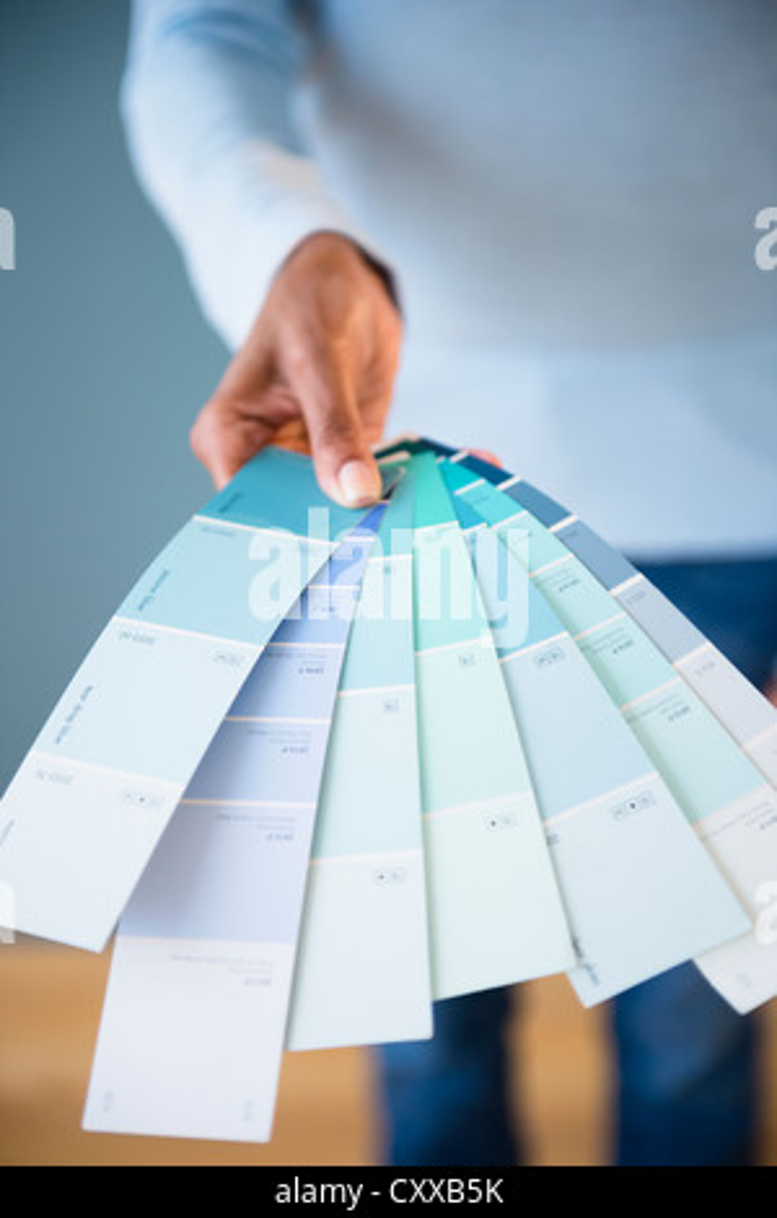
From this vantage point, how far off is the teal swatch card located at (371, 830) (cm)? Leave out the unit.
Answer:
39.9
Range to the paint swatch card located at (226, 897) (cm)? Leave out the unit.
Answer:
38.6
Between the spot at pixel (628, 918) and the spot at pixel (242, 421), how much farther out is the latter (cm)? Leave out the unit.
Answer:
20.2
